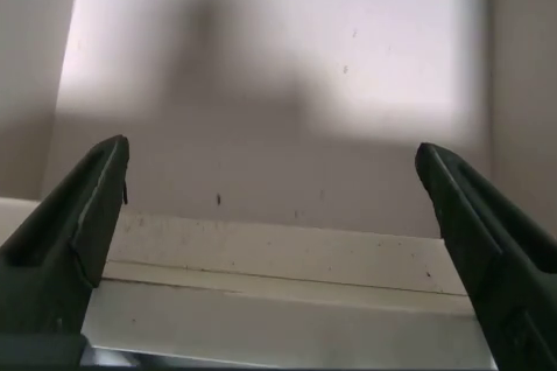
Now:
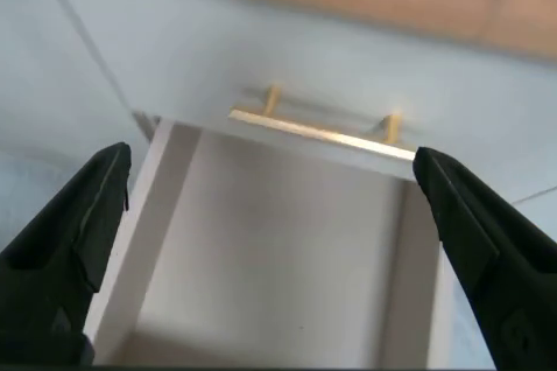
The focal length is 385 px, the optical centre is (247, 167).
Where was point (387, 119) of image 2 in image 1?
out of view
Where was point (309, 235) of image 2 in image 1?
[316, 125]
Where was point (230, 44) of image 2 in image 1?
out of view
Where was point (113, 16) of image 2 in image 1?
out of view
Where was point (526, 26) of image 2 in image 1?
out of view
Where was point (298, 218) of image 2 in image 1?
[292, 97]
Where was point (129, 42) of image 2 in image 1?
out of view
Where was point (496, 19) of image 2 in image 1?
out of view
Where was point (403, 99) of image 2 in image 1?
out of view
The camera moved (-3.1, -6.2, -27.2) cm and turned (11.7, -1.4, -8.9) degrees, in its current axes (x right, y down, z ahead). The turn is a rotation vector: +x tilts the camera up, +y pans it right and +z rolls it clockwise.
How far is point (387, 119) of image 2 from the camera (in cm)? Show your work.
Match in image 1: out of view, so can't triangulate
Depth ≈ 29.6 cm
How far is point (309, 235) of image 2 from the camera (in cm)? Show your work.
Match in image 1: (316, 125)
Lens distortion: small
Without the rotation = (316, 125) rotated by (-11.7, 1.4, 8.9) degrees = (325, 216)
Shift in y = 216 - 235 = -19 px
Pixels from centre = 216 - 167 = 49 px
Depth = (focal length × move down - pixels from centre × move ahead) / shift = (385 × (-6.2) - 49 × (-27.2)) / (-19) = (-2387 - (-1332.8)) / (-19) = -1054.2 / (-19) = 55.5 cm
